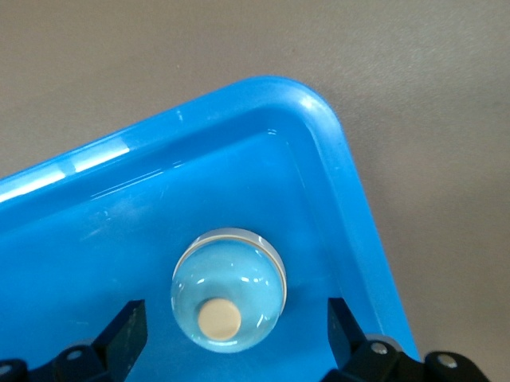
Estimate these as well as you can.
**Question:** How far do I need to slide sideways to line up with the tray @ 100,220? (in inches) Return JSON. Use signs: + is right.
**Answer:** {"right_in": -3.2}

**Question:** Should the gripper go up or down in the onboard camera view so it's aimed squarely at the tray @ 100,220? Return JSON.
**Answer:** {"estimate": "up"}

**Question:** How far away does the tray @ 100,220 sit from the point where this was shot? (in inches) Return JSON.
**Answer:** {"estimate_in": 7.2}

